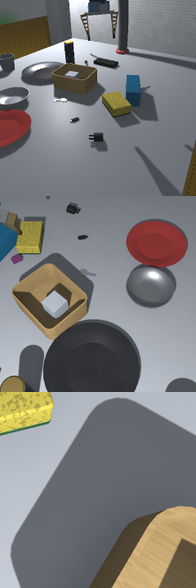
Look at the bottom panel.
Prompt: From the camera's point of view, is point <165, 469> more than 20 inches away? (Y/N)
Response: N

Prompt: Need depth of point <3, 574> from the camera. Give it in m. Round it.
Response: 0.32 metres

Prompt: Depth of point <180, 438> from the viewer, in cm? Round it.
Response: 35 centimetres

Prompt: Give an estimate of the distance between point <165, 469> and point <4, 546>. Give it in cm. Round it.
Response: 14 centimetres

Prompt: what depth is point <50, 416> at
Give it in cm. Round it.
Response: 32 centimetres

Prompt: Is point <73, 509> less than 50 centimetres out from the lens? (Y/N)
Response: Y

